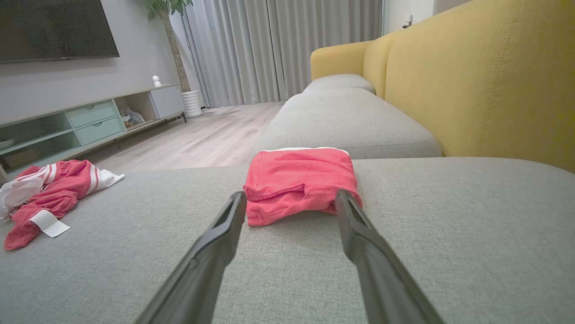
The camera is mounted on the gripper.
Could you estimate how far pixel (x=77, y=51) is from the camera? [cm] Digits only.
192
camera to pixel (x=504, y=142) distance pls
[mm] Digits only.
485
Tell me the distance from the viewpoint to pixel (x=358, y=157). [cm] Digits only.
62
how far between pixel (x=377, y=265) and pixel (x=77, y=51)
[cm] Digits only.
295
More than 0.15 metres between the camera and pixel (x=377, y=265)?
No
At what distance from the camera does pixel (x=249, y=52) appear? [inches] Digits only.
137
